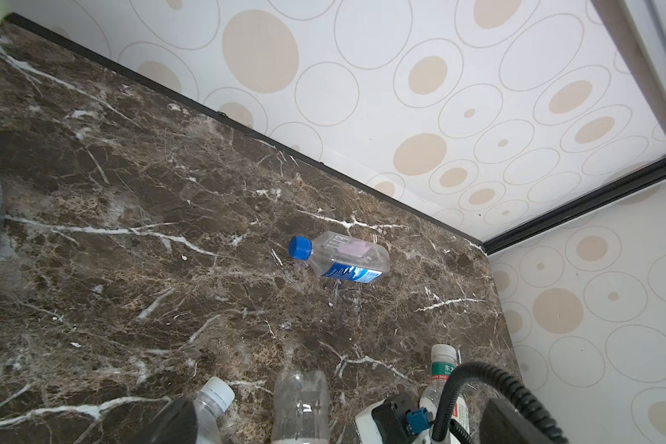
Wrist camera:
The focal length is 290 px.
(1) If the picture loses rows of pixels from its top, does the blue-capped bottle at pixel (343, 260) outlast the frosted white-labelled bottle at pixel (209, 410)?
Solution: no
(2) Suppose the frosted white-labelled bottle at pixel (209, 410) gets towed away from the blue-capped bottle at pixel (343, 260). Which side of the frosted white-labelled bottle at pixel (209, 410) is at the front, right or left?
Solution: left
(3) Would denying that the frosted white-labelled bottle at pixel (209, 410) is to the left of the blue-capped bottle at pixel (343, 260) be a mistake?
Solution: yes
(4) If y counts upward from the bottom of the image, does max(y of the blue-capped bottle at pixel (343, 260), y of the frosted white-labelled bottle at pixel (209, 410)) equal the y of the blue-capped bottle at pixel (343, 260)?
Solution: yes
